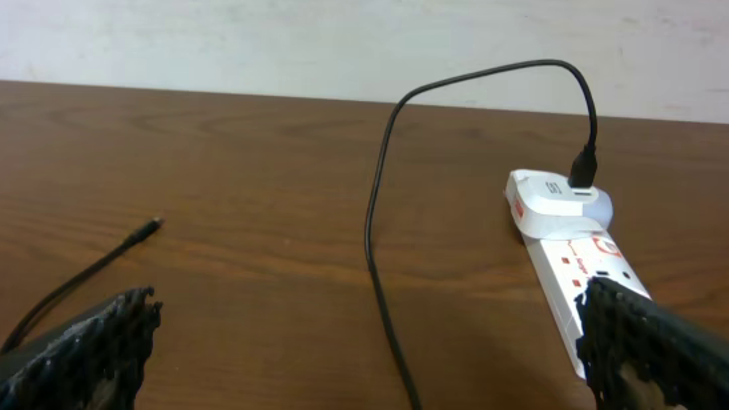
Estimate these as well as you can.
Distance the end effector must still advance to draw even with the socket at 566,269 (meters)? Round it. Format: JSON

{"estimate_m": 0.18}

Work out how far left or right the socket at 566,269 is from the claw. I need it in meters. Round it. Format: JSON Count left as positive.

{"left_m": -0.15}

